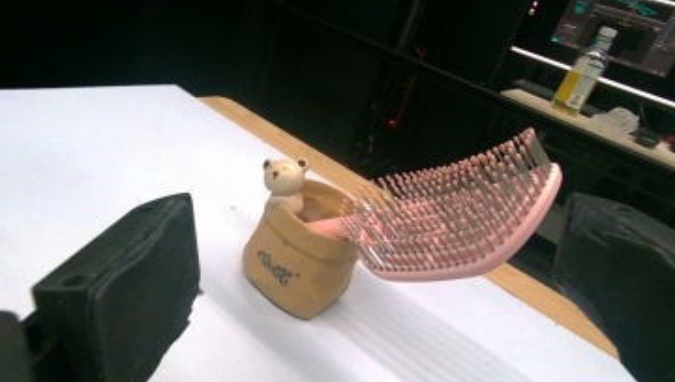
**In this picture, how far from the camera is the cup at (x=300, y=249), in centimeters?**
About 27.2 cm.

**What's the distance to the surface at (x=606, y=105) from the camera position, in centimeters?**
It's about 139.2 cm away.

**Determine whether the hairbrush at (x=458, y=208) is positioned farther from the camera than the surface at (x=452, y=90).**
No.

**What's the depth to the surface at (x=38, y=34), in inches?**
40.1 in or so.

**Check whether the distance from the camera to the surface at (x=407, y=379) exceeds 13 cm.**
Yes.

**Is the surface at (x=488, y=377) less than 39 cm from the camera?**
Yes.

